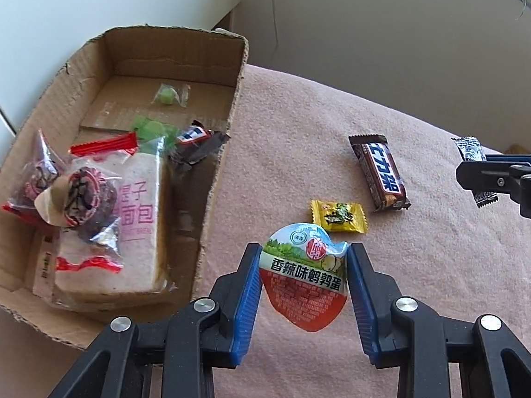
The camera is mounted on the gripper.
Is a small leftward camera yaw a good way to centre the dark chocolate bar at (371, 151)?
No
Reading the photo as a north-up map, which of the dark chocolate bar at (371, 151) or the small yellow candy at (333, 216) would you reach first when walking in from its southern edge?
The small yellow candy
Discarding the one that sits lower in the picture, which of the dark chocolate bar at (371, 151) or the small yellow candy at (333, 216) is kept?
The dark chocolate bar
